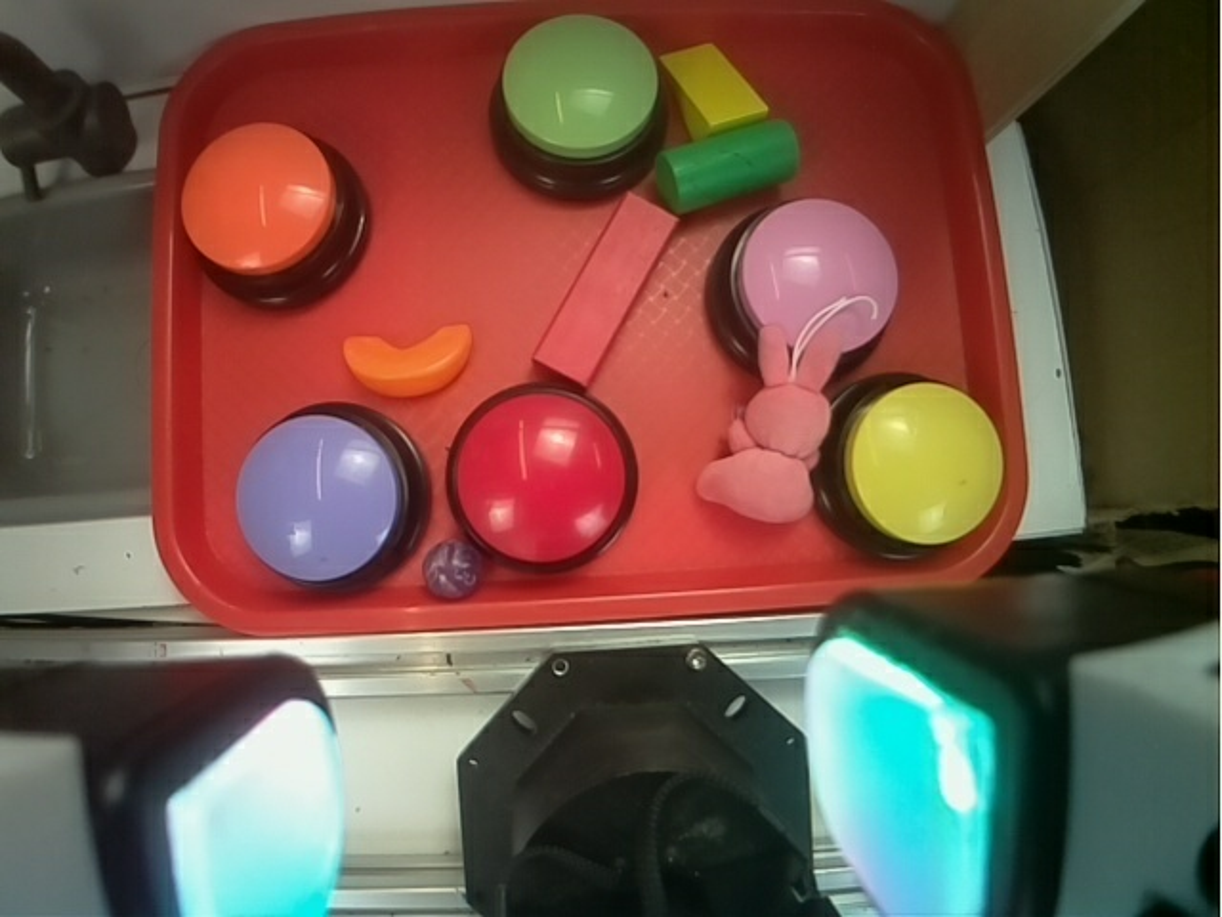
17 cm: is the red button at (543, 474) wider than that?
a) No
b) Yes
a) No
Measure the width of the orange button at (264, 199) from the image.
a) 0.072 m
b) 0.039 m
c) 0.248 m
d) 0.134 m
a) 0.072 m
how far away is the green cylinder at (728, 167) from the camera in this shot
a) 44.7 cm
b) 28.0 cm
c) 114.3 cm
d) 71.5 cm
b) 28.0 cm
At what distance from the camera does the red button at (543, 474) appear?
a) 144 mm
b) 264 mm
b) 264 mm
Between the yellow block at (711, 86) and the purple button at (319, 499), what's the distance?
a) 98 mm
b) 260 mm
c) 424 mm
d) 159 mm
b) 260 mm
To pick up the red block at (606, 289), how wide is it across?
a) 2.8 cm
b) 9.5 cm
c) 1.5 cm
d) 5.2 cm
a) 2.8 cm
